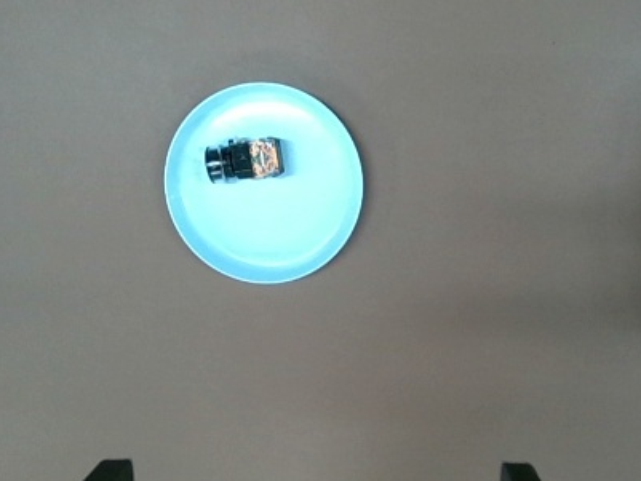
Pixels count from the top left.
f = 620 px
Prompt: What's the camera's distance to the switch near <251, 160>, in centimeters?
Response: Roughly 57.1 cm.

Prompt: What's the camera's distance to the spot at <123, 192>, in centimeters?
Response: Roughly 61.4 cm.

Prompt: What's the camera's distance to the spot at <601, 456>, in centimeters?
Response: Roughly 60.6 cm.

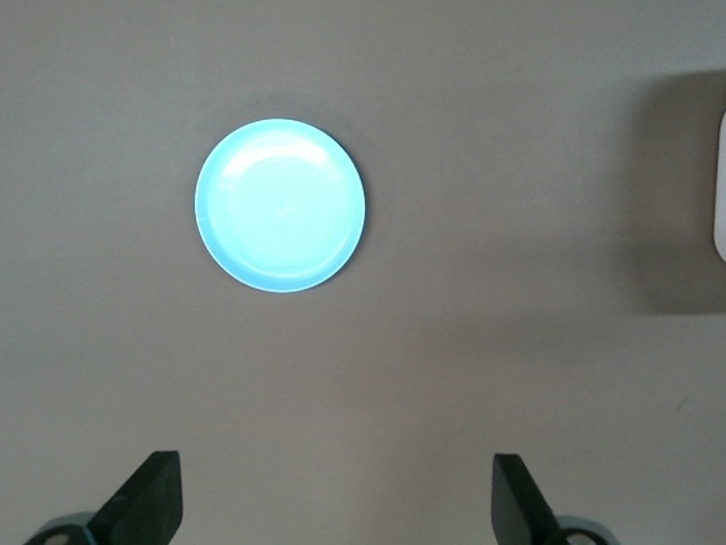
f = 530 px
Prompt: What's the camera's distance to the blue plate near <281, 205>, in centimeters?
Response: Roughly 58.4 cm.

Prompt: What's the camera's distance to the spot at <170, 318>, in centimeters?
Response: Roughly 61.9 cm.

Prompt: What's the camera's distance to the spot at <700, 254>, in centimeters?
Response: Roughly 57.1 cm.

